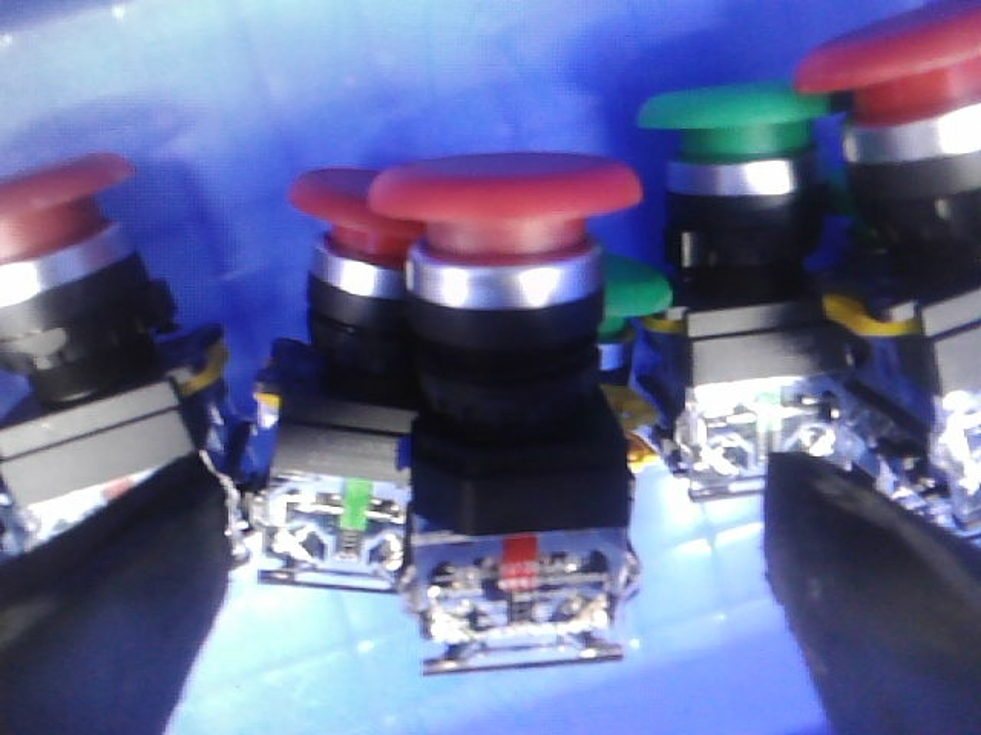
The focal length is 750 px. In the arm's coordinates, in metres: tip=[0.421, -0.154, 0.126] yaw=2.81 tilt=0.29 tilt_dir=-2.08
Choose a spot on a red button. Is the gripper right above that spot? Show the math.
Red button: pixel (503, 199)
Spot straight below the gripper: (488, 551)
Error right in the image ≈ -0.001 m
Error up in the image ≈ 0.052 m
Image right, in the arm's axes = (cos(yaw), sin(yaw)) = (cos(2.81), sin(2.81)) = (-0.946, 0.326)
Image up, in the arm's axes = (-sin(yaw), cos(yaw)) = (-0.326, -0.946)
Move = error right × image right + error up × image up = -0.001 × (-0.946, 0.326) + 0.052 × (-0.326, -0.946) = (-0.016, -0.050) m
Target = tip + move = (0.421, -0.154) + (-0.016, -0.050) = (0.405, -0.204) m
Length of the move = √((-0.016)² + (-0.050)²) = 0.052 m
Lined up (within 0.02 m)? 0.052 ≥ 0.02, so no
